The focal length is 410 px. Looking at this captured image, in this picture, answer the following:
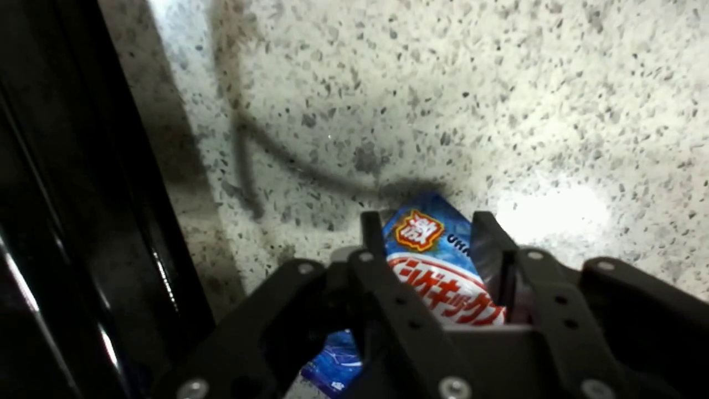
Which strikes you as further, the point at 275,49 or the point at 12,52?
the point at 275,49

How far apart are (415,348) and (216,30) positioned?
0.466ft

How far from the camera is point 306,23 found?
16.1cm

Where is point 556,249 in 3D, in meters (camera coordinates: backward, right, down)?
(-0.196, 0.096, 0.024)

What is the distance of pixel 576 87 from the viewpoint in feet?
0.573

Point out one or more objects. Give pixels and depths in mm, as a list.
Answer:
- speckled worktop (415, 83): 170 mm
- blue packet (443, 282): 171 mm

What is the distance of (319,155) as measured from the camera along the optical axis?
176 millimetres

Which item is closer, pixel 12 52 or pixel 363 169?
pixel 12 52

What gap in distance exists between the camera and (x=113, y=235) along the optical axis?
14.3cm

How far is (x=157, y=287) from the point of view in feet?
0.540

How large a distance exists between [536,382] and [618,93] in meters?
0.148

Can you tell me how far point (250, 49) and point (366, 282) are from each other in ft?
0.357

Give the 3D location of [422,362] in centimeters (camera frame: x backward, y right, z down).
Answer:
(-7.5, 1.2, 3.0)

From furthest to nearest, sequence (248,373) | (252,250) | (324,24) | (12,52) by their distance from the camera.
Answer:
(252,250) → (324,24) → (12,52) → (248,373)

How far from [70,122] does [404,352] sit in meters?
0.127

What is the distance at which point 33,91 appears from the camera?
11.9 centimetres

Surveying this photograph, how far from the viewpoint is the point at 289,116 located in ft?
0.561

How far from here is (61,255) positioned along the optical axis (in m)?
0.121
